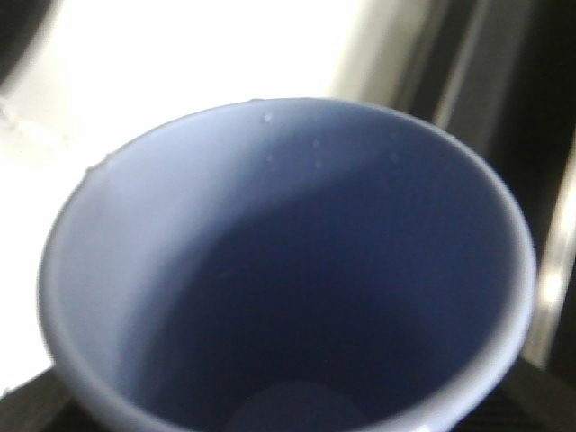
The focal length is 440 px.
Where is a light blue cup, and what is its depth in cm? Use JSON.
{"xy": [286, 265], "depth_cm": 12.8}
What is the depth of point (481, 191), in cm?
8.4
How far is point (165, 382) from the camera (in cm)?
11.2
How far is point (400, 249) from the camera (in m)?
0.11
